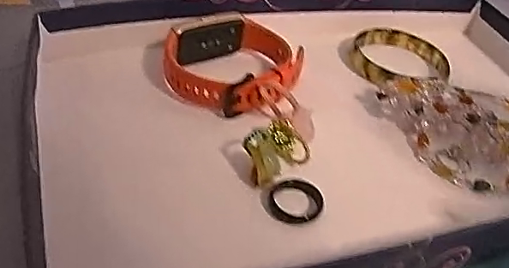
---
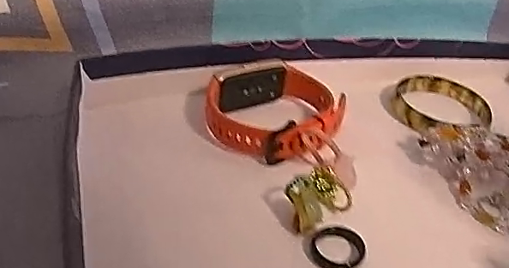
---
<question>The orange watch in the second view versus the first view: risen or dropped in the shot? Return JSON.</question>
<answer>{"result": "dropped"}</answer>
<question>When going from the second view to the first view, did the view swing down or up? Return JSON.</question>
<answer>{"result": "down"}</answer>
